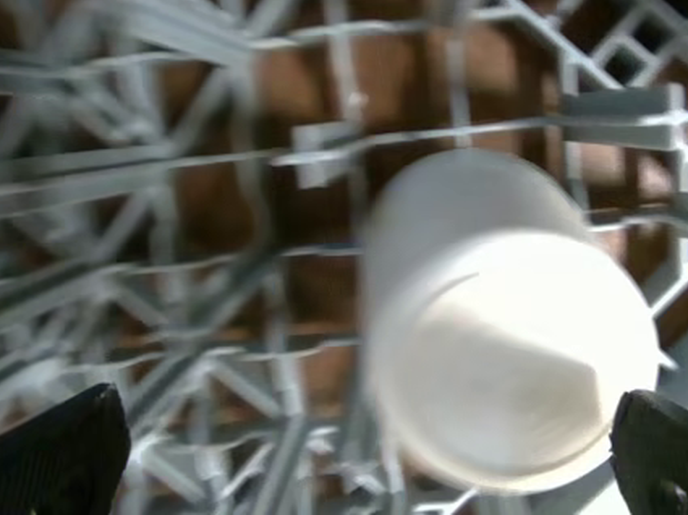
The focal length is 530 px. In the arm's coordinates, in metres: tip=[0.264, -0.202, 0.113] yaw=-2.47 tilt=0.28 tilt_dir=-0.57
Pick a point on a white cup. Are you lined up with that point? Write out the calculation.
White cup: pixel (507, 336)
Spot straight below the gripper: (398, 262)
Error right in the picture: about 0.027 m
Error up in the picture: about 0.008 m (as if seen from straight overhead; perspective puts the point's pixel below the landing spot)
Picture right, in the arm's axes = (cos(yaw), sin(yaw)) = (cos(-2.47), sin(-2.47)) = (-0.783, -0.622)
Picture up, in the arm's axes = (-sin(yaw), cos(yaw)) = (0.622, -0.783)
Move = error right * picture right + error up * picture up = 0.027 * (-0.783, -0.622) + 0.008 * (0.622, -0.783) = (-0.016, -0.023) m
New position = tip + move = (0.264, -0.202) + (-0.016, -0.023) = (0.248, -0.225) m
Length of the move = sqrt((-0.016)^2 + (-0.023)^2) = 0.028 m
Lined up (within 0.02 m)? 0.028 >= 0.02, so no
